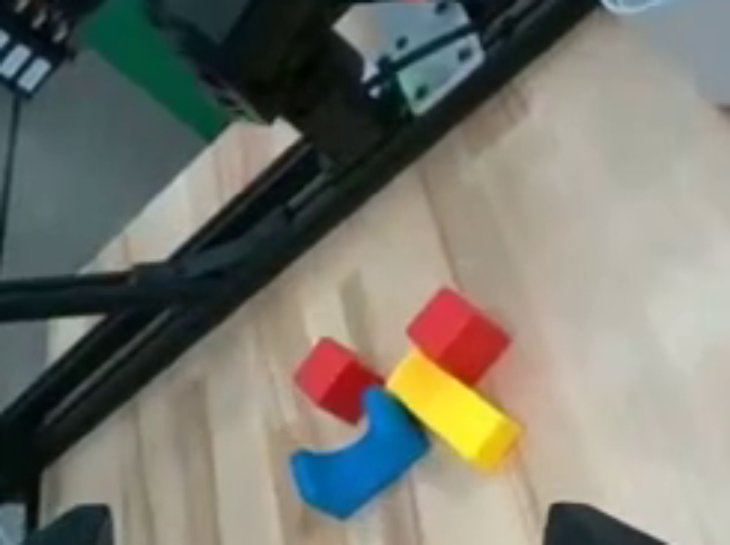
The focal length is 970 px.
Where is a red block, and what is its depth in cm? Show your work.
Location: (454, 332)
Endpoints: (424, 310), (492, 363)
Apparent size = √((492 - 424)² + (363 - 310)²) = 86 px
Real size ≈ 4.0 cm
Distance from the camera = focal length × real size / apparent size = 970 × 4.0 / 86 = 45.1 cm
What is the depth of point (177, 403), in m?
0.65
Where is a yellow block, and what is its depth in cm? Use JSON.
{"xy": [481, 430], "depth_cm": 42.3}
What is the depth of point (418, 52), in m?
0.55
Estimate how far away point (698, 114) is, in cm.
42.5
